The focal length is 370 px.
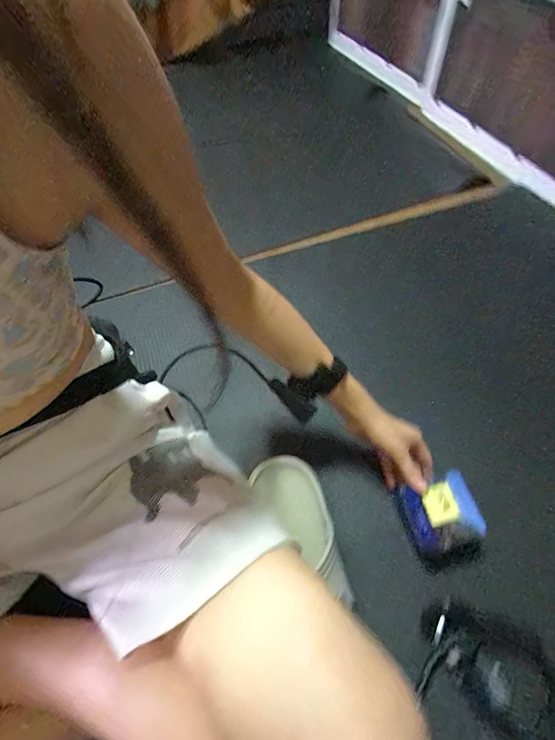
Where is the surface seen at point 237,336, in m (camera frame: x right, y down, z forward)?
(-0.053, -0.043, 0.483)

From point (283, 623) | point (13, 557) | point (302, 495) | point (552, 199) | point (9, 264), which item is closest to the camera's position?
point (9, 264)

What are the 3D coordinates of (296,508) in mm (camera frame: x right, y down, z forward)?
(25, 180, 482)

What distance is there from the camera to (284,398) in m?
0.497

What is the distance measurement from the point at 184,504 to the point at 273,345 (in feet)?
0.699

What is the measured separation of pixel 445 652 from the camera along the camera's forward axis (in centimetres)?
41.5

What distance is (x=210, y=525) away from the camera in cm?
32.8

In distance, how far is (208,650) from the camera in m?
0.278

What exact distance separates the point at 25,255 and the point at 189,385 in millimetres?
364

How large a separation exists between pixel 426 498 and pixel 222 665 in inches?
12.11

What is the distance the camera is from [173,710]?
27.6 cm

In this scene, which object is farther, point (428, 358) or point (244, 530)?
point (428, 358)

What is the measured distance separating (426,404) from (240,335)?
2.441 feet

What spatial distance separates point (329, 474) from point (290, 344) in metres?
0.213

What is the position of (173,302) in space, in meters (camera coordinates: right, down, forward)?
(-0.139, -0.089, 0.490)

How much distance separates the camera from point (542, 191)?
0.852 metres

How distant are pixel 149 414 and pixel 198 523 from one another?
0.479 ft

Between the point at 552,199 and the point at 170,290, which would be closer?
the point at 170,290

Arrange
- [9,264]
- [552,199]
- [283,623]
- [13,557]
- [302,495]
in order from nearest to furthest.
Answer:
[9,264]
[283,623]
[13,557]
[302,495]
[552,199]

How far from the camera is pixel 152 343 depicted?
1.744ft

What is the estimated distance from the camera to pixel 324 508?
1.589 feet

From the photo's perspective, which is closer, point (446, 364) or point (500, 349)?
point (500, 349)

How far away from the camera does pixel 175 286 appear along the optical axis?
473 mm
